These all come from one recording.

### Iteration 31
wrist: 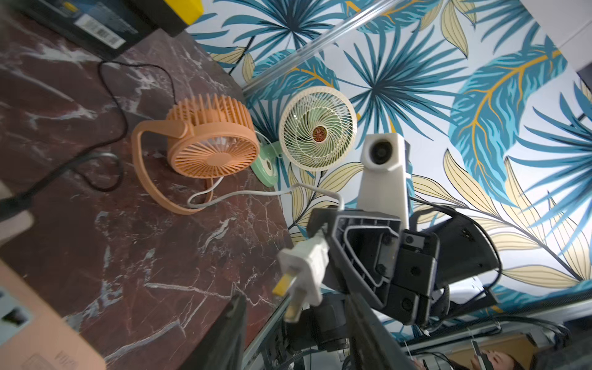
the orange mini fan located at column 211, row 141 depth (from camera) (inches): 10.9
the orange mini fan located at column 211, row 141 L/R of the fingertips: left

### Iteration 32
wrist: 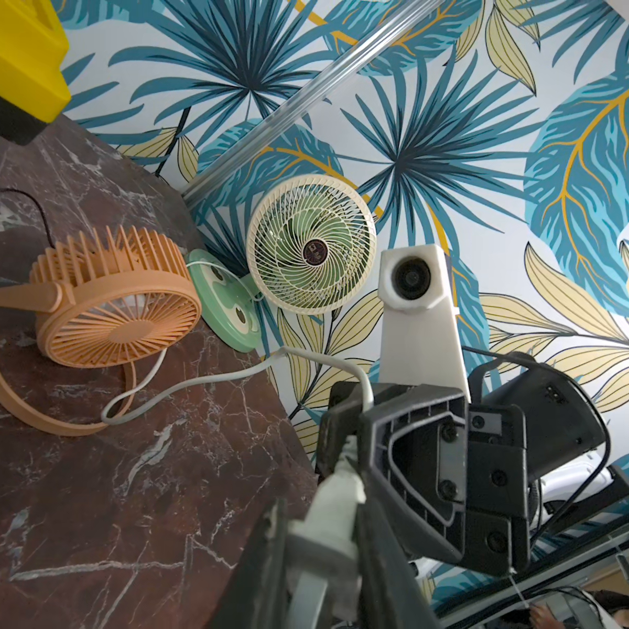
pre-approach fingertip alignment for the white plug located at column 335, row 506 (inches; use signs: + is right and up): [+0.2, +0.3]

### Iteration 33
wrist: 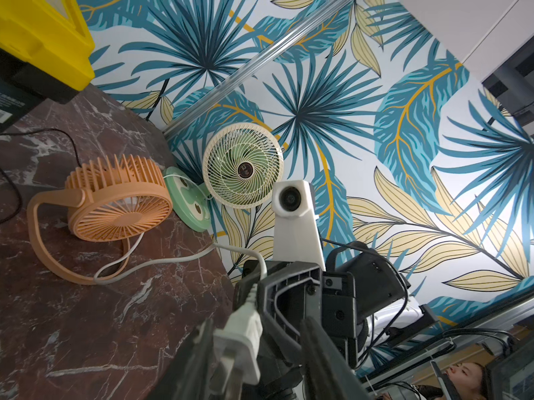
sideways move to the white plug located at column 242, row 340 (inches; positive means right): -0.2

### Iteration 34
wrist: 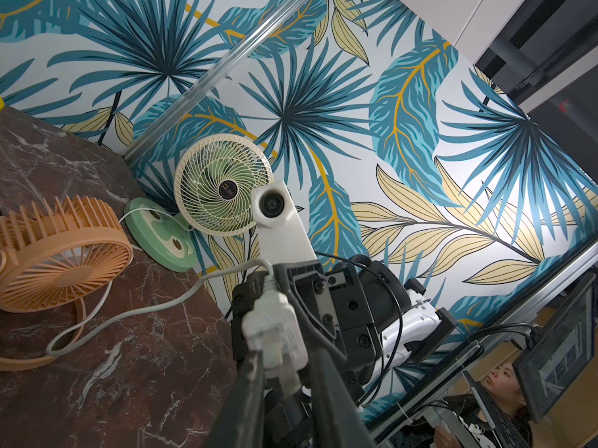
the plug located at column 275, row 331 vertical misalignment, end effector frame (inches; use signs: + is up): +0.4
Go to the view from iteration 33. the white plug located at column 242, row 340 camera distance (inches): 3.7
